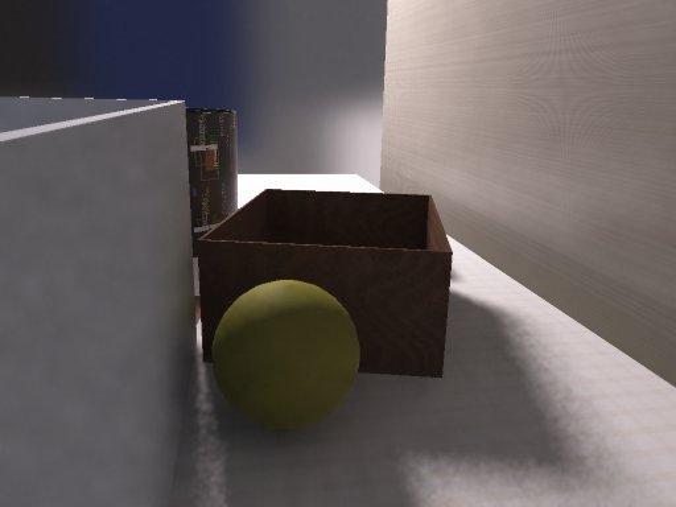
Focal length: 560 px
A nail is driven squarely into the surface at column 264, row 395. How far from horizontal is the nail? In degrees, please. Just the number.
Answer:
4
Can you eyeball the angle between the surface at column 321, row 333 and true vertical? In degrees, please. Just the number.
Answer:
38
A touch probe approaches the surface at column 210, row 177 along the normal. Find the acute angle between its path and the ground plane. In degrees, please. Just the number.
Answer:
0
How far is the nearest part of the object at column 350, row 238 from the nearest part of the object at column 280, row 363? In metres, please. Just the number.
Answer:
0.017
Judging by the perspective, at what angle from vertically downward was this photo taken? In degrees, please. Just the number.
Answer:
74
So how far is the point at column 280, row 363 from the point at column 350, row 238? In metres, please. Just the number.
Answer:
0.265
